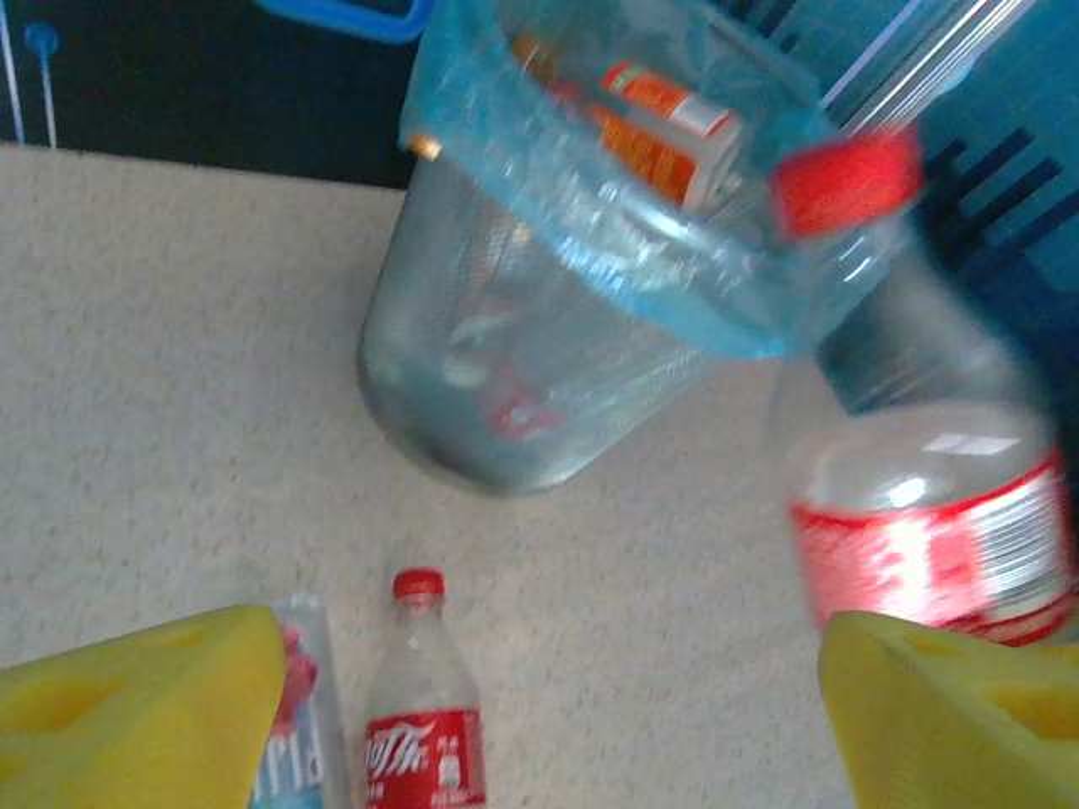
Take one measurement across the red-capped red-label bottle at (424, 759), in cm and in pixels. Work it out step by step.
Actual size ≈ 5.7 cm
Edge pixels: (366, 764), (481, 756)
Size in the image = √((481 - 366)² + (764 - 756)²) = 115 px
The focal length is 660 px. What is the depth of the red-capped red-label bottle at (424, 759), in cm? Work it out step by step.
Depth = focal length · actual size / size in the image = 660 · 5.7 / 115 = 32.7 cm
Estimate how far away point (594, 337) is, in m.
0.334
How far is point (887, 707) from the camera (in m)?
0.076
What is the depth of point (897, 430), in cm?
15.6
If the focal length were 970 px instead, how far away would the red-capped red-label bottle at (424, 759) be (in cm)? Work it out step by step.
Depth = focal length · actual size / size in the image = 970 · 5.7 / 115 = 48.1 cm
